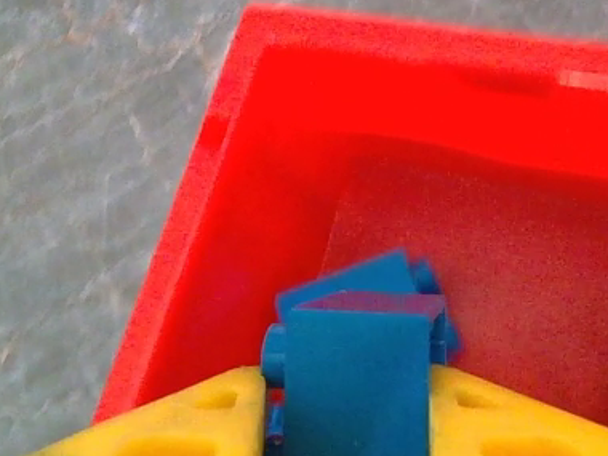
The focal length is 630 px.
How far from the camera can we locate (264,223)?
0.544 feet

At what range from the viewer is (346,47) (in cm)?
13.9

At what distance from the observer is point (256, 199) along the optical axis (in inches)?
6.23

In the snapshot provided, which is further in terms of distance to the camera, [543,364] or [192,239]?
[543,364]

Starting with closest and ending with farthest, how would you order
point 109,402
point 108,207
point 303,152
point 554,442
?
1. point 554,442
2. point 109,402
3. point 303,152
4. point 108,207

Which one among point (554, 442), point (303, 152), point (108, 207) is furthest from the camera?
point (108, 207)

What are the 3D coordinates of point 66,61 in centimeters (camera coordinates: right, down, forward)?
(-10.4, -7.3, 27.6)

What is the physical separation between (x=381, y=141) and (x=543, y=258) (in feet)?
0.198

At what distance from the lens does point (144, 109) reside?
25.4cm

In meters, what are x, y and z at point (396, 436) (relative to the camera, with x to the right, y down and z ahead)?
(0.012, 0.027, 0.083)

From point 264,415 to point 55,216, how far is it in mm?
198

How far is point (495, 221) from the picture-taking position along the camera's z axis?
0.193 meters

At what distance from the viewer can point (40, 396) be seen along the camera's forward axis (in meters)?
0.236

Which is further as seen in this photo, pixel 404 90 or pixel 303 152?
pixel 303 152

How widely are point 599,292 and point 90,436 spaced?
151 millimetres

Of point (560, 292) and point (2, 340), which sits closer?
point (560, 292)

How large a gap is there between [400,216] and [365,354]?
0.404 ft

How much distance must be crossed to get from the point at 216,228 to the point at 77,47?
172 mm

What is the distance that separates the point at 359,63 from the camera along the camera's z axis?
0.465ft

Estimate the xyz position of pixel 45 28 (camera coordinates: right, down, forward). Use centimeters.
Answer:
(-11.8, -9.1, 28.5)

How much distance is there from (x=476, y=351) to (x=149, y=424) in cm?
13.0

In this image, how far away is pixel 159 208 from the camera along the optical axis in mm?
240

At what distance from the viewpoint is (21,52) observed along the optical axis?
0.286 meters
